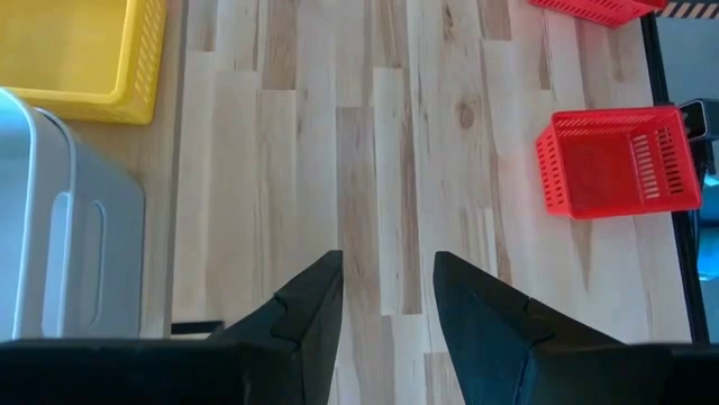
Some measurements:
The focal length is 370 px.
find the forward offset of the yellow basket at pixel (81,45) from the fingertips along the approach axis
Close to 7.3 inches.
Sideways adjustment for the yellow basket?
It comes to 8.4 inches to the left.
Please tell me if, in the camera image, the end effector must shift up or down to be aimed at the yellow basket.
Needs to go up.
